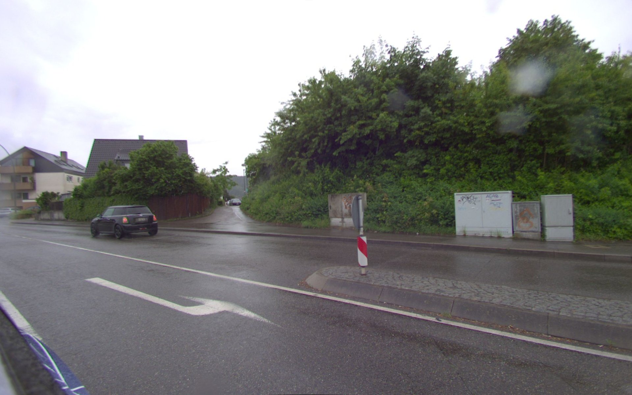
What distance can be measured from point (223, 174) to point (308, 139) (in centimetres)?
3275

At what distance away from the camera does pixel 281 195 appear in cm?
2057

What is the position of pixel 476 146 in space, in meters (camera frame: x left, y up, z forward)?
(-7.57, 2.23, 15.07)

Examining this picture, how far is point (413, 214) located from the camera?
43.0 feet

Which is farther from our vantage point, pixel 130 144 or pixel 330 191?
pixel 130 144

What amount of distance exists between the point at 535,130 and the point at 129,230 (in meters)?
17.2

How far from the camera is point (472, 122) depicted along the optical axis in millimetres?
14351

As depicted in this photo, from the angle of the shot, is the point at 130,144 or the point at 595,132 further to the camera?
the point at 130,144

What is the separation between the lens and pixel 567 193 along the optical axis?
10.4 m

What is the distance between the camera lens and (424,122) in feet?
49.5

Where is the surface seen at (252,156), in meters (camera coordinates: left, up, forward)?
(6.07, 4.06, 34.13)

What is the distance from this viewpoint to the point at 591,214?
422 inches

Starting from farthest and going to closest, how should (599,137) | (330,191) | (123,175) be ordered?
(123,175) > (330,191) > (599,137)

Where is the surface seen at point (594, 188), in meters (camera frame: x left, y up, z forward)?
(-10.27, 0.28, 11.90)

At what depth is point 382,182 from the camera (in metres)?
15.6

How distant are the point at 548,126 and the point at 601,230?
4.84 meters

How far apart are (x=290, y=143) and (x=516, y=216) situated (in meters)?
11.9

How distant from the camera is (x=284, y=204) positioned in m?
18.7

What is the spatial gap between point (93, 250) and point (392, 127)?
13035 mm

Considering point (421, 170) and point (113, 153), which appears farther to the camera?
point (113, 153)

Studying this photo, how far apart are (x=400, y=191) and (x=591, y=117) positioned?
7.41 metres

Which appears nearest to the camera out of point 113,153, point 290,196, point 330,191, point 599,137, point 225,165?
point 599,137

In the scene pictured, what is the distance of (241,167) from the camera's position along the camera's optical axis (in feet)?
94.8
